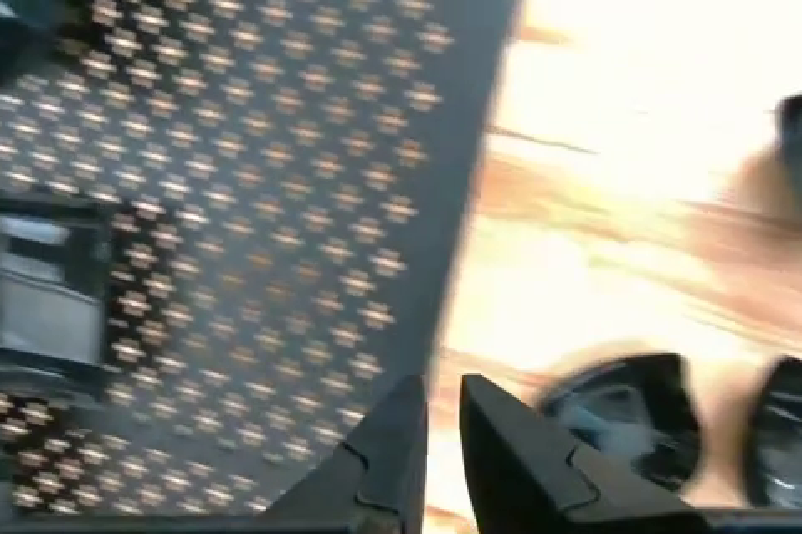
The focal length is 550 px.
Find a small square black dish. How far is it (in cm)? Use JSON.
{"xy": [15, 253], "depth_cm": 18.3}
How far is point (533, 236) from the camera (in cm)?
30.2
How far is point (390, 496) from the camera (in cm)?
6.1
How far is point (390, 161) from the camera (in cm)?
15.8
